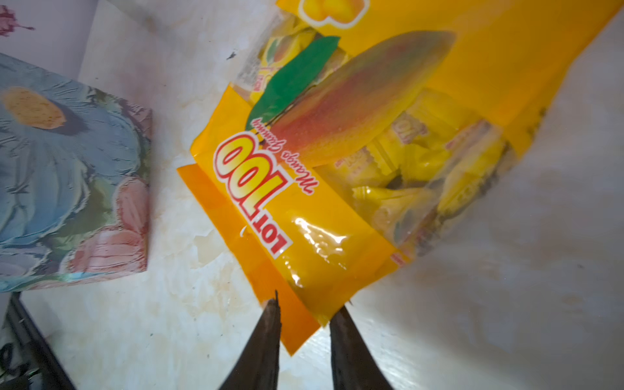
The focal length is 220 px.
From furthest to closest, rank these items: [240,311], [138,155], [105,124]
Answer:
[138,155]
[105,124]
[240,311]

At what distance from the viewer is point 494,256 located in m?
0.110

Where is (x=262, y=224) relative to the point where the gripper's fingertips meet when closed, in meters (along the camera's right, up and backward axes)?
(-0.020, 0.031, -0.021)

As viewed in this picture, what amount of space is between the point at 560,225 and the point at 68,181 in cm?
34.0

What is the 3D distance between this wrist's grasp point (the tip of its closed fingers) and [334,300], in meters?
0.015

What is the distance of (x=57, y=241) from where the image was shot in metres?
0.188

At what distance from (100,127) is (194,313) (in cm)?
20.5

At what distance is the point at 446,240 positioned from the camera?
12.0cm

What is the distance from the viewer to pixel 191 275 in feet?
0.711

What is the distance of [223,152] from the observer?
144mm

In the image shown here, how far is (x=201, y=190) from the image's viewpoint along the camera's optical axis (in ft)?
0.508

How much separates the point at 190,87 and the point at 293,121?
0.214 meters

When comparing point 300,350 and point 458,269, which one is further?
point 300,350

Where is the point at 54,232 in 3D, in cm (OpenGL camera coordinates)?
(-21.1, -3.9, -18.6)

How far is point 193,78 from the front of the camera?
0.893 feet

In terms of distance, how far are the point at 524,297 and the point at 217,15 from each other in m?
0.363

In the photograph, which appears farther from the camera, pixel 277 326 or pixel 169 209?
pixel 169 209

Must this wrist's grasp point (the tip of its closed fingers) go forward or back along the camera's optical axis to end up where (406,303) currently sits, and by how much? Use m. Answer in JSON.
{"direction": "forward", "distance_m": 0.031}

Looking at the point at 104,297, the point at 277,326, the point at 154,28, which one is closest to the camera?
the point at 277,326

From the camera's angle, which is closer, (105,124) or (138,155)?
(105,124)

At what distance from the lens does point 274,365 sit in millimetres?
77

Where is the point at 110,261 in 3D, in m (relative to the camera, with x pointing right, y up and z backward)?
(-0.198, -0.074, -0.226)

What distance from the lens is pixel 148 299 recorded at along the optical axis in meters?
0.245

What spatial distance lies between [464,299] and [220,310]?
18.0 cm

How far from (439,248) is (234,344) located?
169 millimetres

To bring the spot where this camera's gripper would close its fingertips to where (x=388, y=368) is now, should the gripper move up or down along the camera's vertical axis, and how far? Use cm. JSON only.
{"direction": "down", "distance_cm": 4.7}

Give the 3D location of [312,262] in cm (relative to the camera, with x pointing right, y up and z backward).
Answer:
(0.5, -3.3, -10.0)
